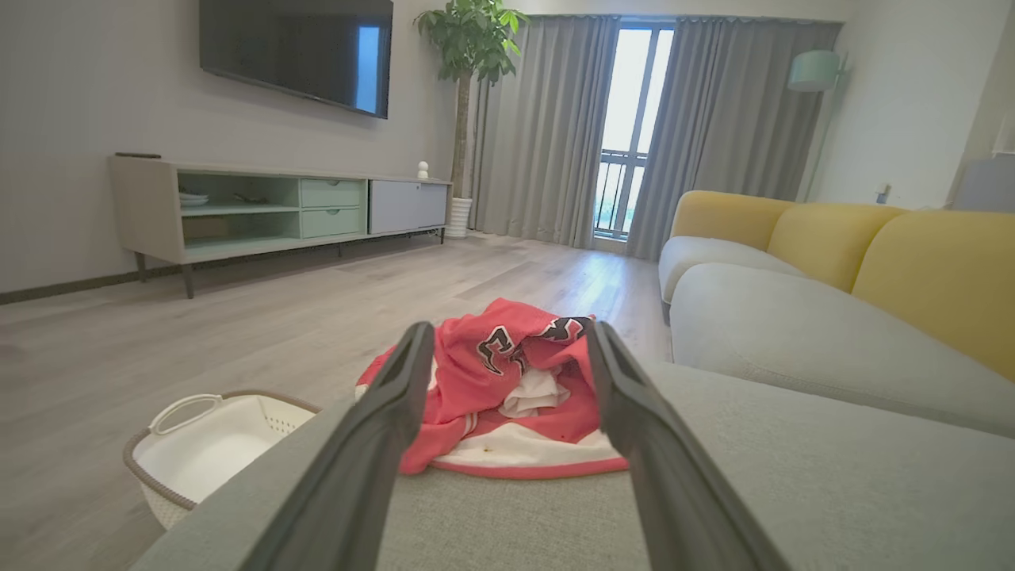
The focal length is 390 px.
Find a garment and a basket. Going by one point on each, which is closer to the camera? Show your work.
Garment: at (516, 381), depth ≈ 33.3 cm
Basket: at (207, 444), depth ≈ 66.8 cm
Comparison: 33.3 < 66.8
Closer to the camera: garment
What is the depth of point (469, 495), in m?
0.264
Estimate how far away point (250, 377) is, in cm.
102.7
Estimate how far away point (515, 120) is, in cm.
373.3
